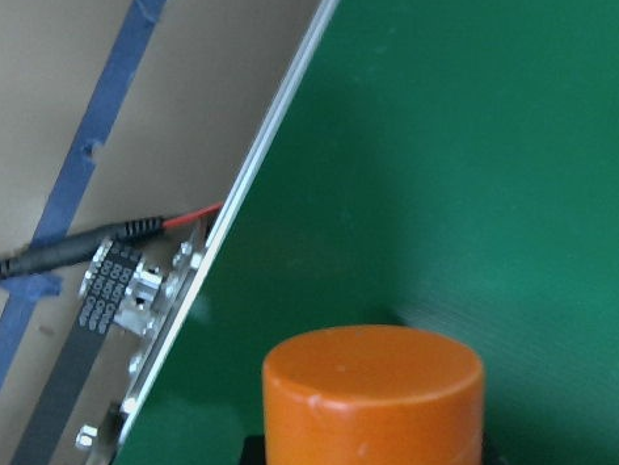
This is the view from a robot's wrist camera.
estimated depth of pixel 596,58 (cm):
16.5
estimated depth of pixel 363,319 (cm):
16.7
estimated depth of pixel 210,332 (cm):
16.0
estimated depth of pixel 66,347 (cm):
18.2
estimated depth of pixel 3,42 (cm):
20.6
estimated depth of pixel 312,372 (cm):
12.7
